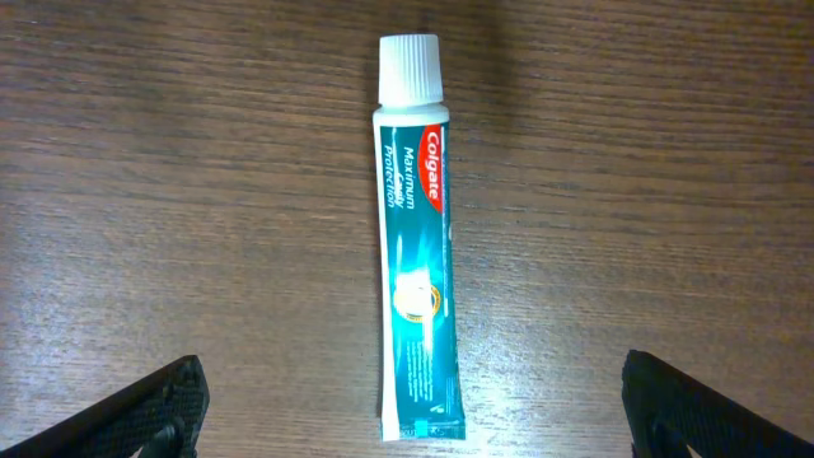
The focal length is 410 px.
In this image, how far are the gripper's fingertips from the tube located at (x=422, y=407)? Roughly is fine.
7 cm
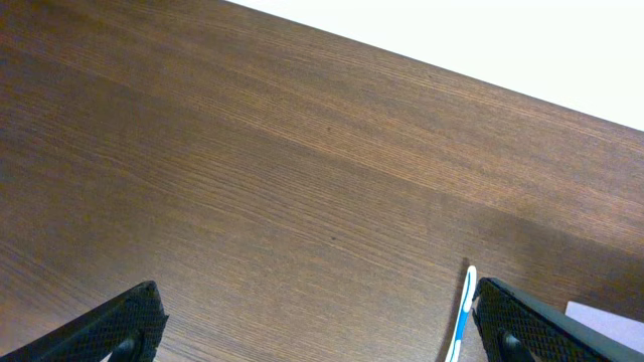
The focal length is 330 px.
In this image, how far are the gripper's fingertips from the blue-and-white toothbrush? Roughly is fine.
32 cm
